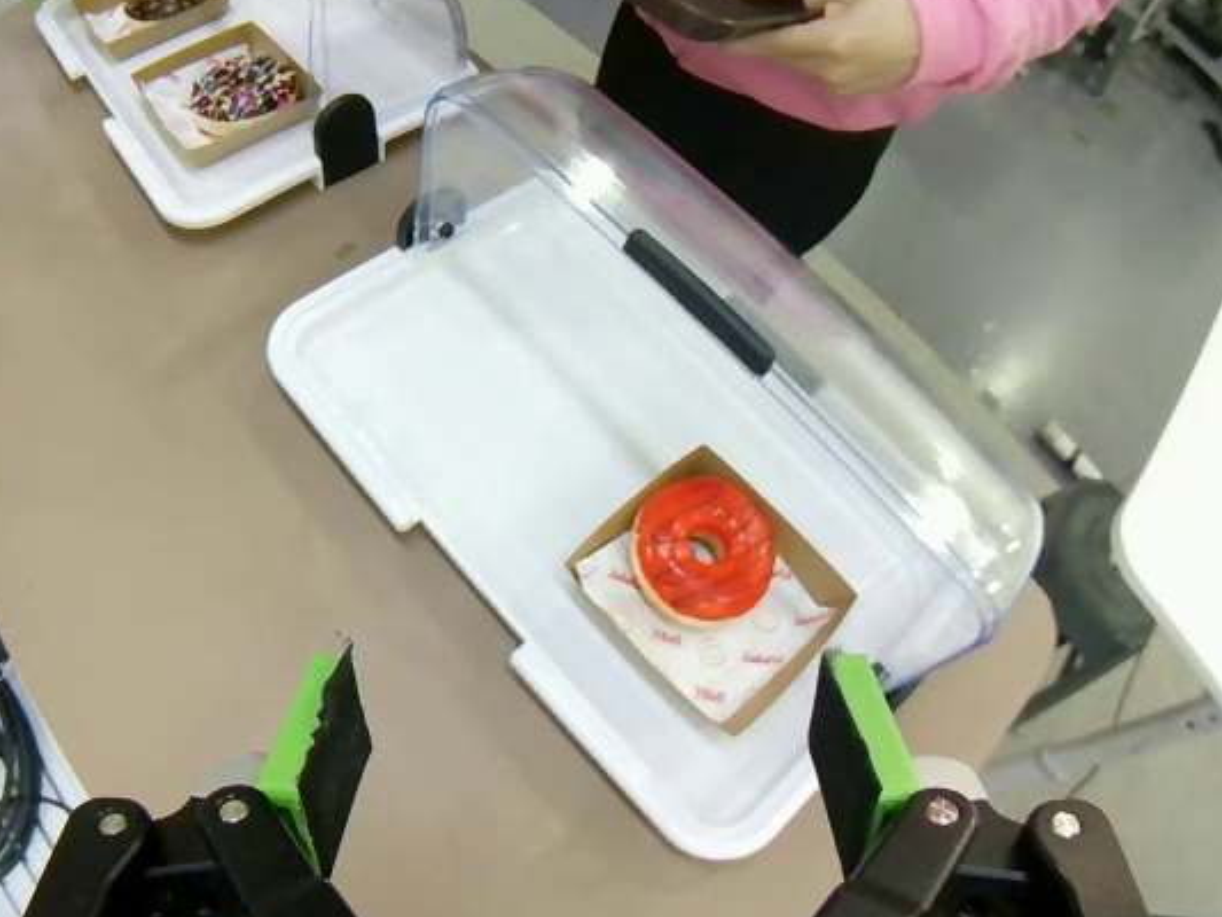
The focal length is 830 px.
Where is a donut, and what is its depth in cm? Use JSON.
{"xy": [700, 533], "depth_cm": 50.2}
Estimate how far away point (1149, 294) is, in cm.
221.8
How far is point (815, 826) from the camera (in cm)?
45.7
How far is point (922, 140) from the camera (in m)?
2.315
